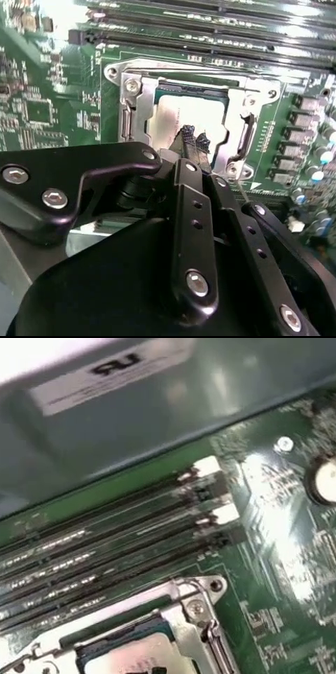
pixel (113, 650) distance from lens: 17.1 cm
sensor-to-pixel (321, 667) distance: 19.0 cm
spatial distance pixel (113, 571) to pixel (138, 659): 3.9 cm
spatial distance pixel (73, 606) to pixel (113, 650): 2.5 cm
